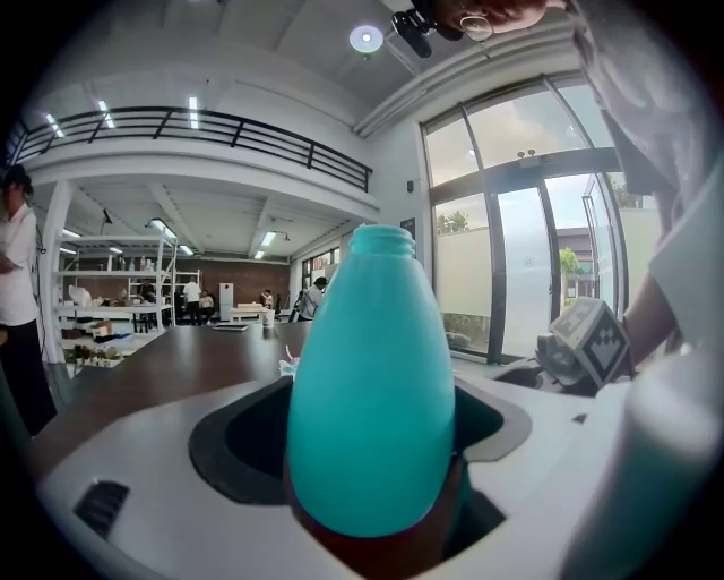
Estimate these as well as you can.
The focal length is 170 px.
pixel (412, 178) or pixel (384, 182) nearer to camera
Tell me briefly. Pixel (412, 178), it seems.
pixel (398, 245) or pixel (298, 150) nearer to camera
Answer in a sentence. Pixel (398, 245) is the nearer one.
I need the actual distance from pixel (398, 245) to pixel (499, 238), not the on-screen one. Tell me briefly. Somewhere around 8 ft.
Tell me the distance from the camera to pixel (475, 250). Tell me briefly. Looks like 7 ft.
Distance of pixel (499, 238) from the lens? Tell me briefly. About 6 ft from the camera.
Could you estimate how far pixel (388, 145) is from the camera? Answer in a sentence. Pixel (388, 145) sits about 10 ft away.
